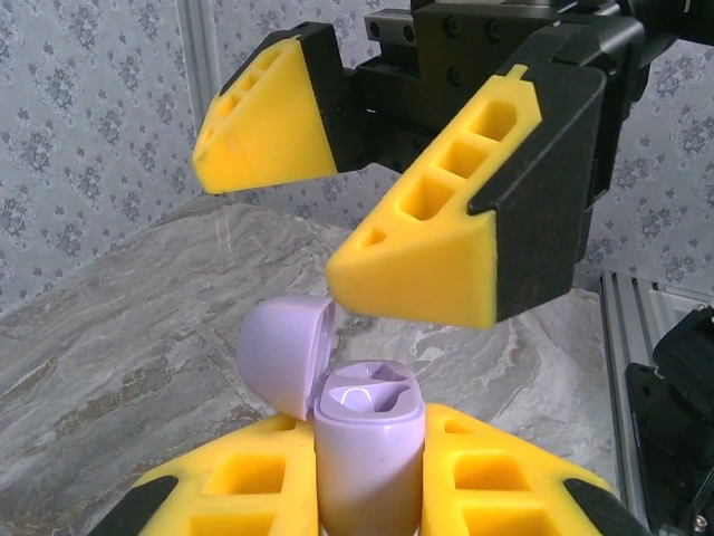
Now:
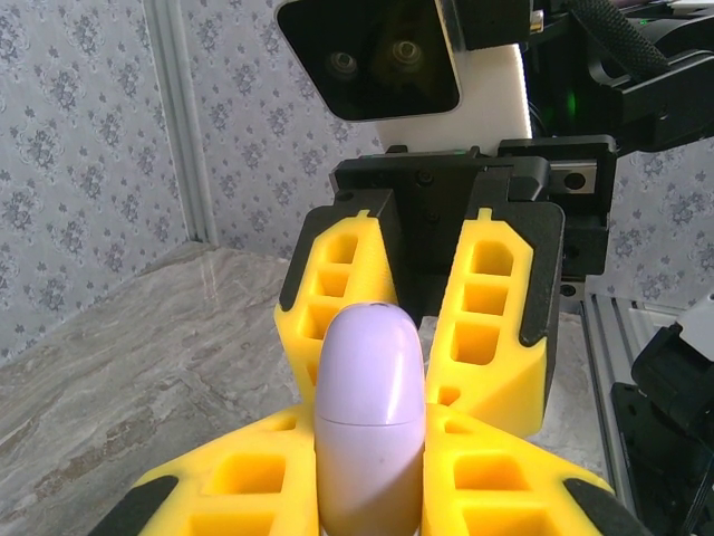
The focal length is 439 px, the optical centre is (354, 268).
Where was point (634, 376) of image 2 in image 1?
[655, 358]
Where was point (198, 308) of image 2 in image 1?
[213, 262]
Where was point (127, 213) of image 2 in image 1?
[145, 162]
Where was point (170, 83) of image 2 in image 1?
[192, 26]
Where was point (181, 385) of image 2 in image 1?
[195, 337]
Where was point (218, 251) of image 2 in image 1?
[234, 206]
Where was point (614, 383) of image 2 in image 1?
[629, 363]
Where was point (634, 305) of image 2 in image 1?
[655, 287]
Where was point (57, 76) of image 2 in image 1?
[76, 11]
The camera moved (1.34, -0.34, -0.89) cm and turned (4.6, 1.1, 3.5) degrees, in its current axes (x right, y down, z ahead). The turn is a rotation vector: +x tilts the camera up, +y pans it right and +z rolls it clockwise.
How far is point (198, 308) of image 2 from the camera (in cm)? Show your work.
Same point in image 1: (213, 262)
Lens distortion: small
Without the rotation = (213, 262) rotated by (-4.6, -1.1, -3.5) degrees = (204, 306)
Disparity in x = 204 - 198 = 6 px, too small to triangulate
Depth ≈ 66.4 cm
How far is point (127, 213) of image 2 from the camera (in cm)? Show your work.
Same point in image 1: (145, 162)
Lens distortion: small
Without the rotation = (145, 162) rotated by (-4.6, -1.1, -3.5) degrees = (133, 211)
Disparity in x = 133 - 127 = 6 px, too small to triangulate
Depth ≈ 73.9 cm
